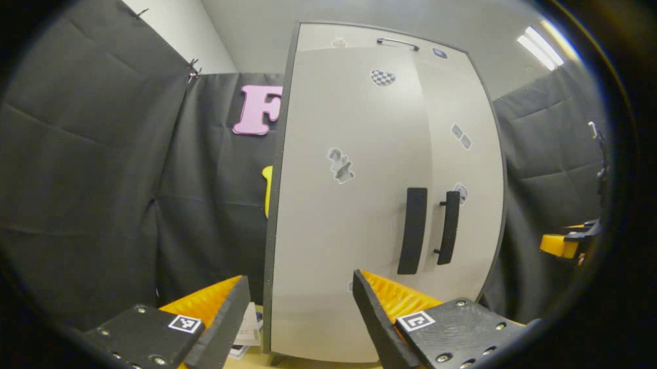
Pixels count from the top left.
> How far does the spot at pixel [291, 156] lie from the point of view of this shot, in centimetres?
34.7
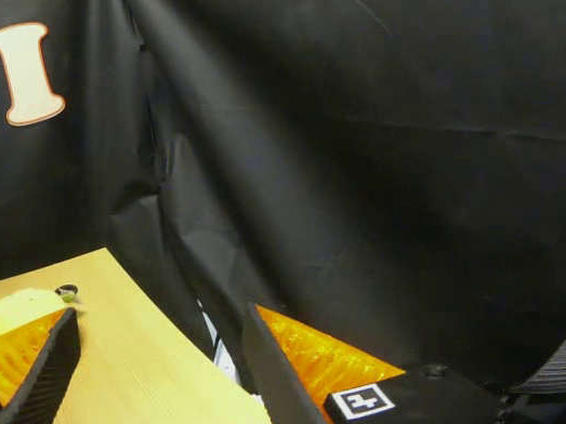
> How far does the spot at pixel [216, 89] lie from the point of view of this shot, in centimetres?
68.8
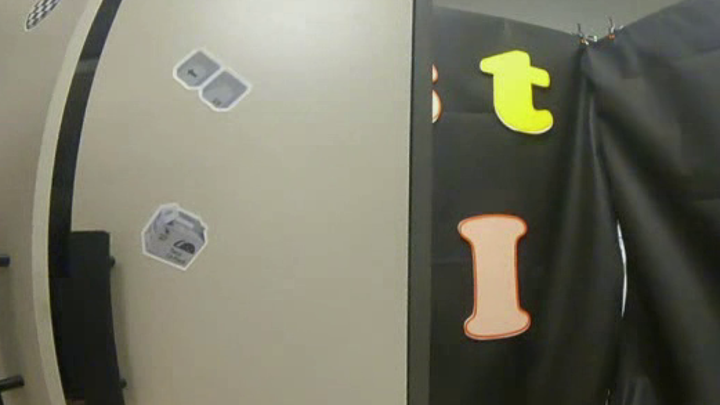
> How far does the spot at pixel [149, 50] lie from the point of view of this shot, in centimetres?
27.8
